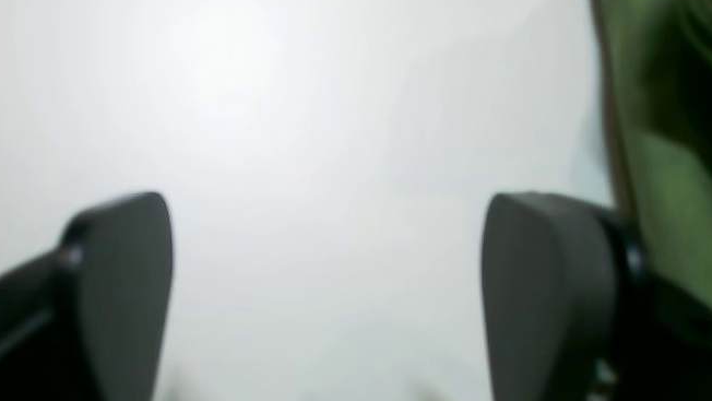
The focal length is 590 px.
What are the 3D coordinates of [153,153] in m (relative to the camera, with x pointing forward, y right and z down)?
(0.175, -0.060, -0.013)

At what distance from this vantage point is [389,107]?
18.9cm

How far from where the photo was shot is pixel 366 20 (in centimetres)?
19.5

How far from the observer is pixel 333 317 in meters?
0.170

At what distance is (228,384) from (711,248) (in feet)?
0.479

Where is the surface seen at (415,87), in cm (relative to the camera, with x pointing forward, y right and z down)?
(19.3, 1.8, -3.5)

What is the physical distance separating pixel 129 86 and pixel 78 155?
2.5cm

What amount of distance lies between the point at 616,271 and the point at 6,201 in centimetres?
16.0

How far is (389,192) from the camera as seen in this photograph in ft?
0.599

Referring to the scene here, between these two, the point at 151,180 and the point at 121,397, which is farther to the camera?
the point at 151,180

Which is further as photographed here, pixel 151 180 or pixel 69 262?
pixel 151 180

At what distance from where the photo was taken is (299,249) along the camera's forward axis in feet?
0.571

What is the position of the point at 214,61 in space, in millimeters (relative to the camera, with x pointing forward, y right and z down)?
(184, -43, -41)

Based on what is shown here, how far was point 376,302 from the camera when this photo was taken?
17.3 cm

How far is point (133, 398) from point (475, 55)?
0.153m

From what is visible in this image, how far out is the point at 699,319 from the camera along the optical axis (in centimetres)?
7.3

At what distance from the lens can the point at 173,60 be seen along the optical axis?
183mm

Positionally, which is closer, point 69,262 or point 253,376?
point 69,262

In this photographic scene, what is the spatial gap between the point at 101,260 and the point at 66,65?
0.120m

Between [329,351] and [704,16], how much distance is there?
138 millimetres

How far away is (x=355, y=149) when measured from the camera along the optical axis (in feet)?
0.605
